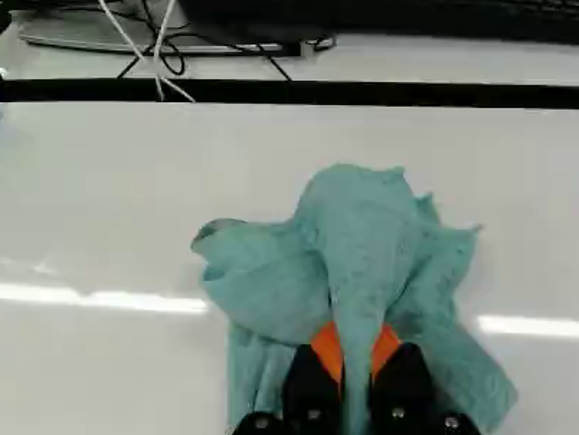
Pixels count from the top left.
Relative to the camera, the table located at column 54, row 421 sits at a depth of 20.3 cm.
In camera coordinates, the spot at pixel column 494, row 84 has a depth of 31.8 cm.
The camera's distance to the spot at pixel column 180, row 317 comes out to 23.0 cm.
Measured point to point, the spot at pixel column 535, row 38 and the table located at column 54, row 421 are 50.6 cm apart.
